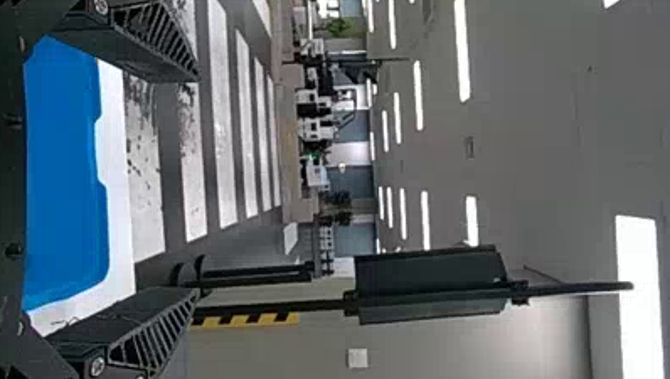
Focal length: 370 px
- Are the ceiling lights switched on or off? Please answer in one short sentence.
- The ceiling lights are switched on.
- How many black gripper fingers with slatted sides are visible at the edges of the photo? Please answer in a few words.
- Two gripper fingers
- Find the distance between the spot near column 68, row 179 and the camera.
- 0.43 meters.
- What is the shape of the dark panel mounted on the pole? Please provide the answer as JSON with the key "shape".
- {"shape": "rectangular"}
